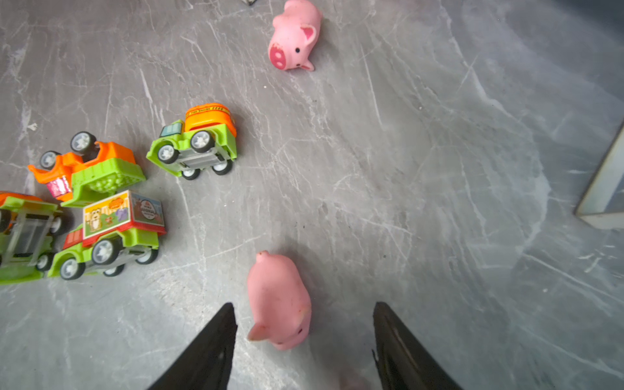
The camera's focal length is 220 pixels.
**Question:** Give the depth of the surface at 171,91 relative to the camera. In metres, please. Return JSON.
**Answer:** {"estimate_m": 0.170}

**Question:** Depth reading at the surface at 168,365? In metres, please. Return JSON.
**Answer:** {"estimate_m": 0.131}

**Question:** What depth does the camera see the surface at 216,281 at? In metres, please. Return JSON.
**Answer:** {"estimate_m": 0.139}

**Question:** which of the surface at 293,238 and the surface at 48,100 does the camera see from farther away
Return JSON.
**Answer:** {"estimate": "surface at 48,100"}

